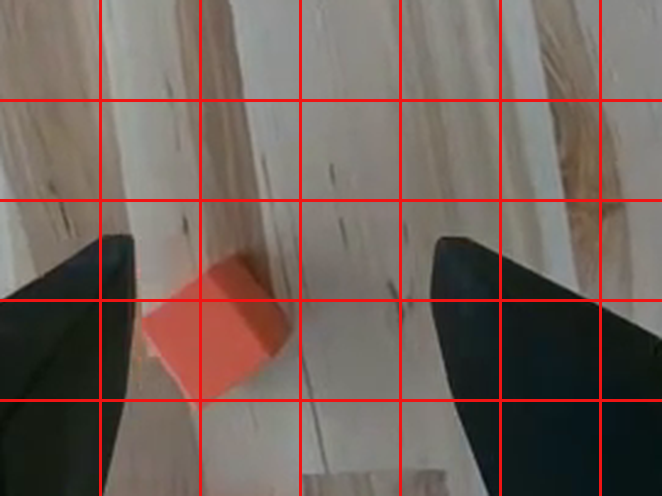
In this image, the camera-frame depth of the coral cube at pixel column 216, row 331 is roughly nine inches.
